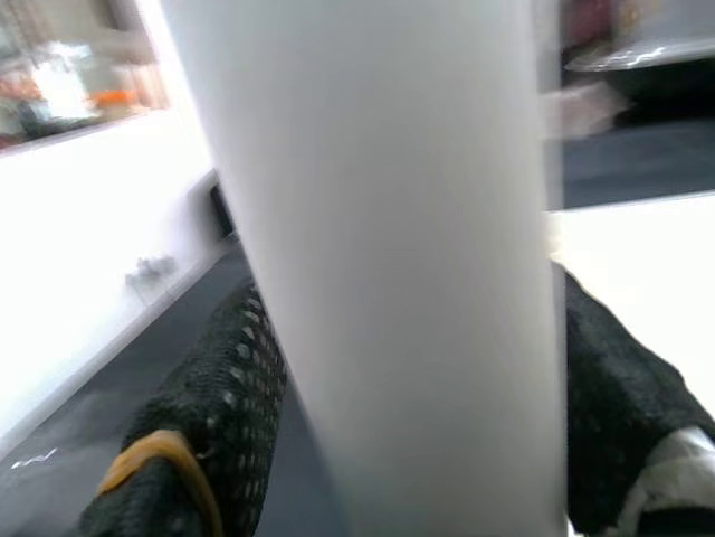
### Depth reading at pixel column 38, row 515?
231 mm

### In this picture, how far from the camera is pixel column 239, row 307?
72 mm

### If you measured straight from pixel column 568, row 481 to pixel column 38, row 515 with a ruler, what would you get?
274 mm

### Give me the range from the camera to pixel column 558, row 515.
64 mm

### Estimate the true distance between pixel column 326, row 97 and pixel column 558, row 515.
65 mm

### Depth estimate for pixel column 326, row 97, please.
51 mm

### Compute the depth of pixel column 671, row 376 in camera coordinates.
58 mm

